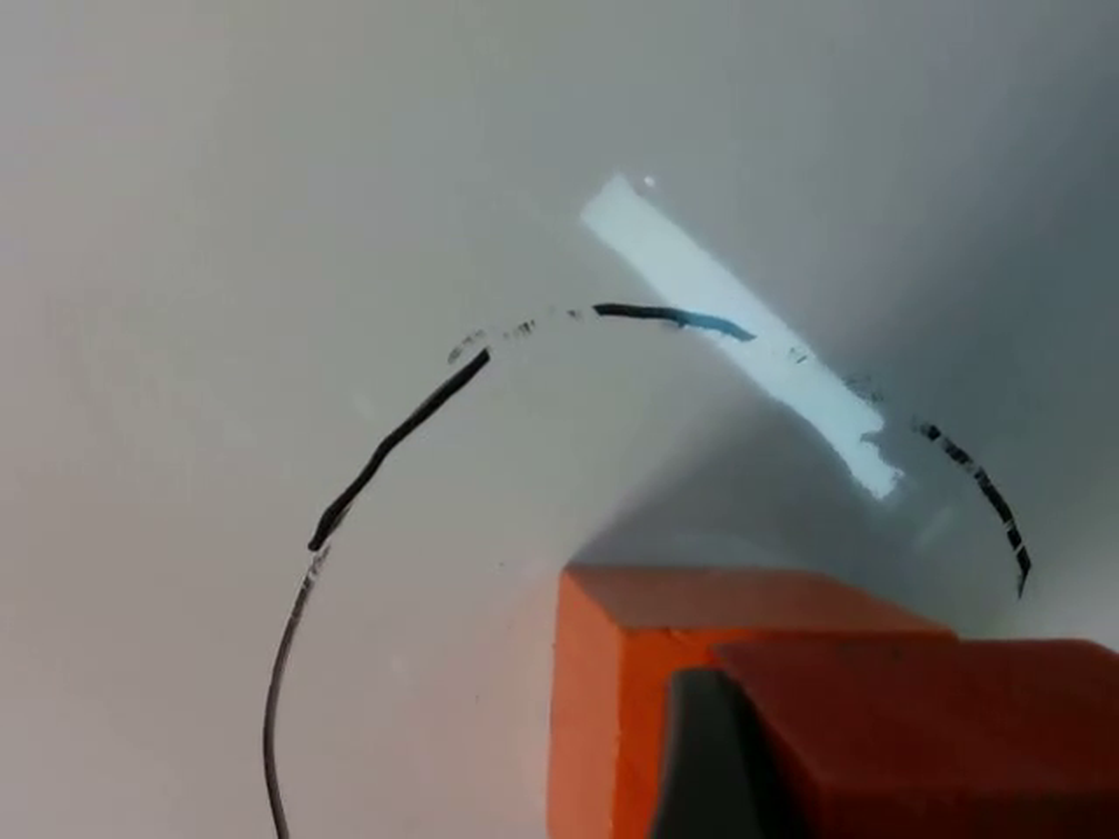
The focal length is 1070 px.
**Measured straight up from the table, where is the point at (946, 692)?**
80 millimeters

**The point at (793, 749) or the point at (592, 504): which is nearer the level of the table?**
The point at (592, 504)

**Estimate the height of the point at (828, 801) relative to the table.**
103 millimeters

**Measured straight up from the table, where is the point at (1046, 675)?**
76 millimeters

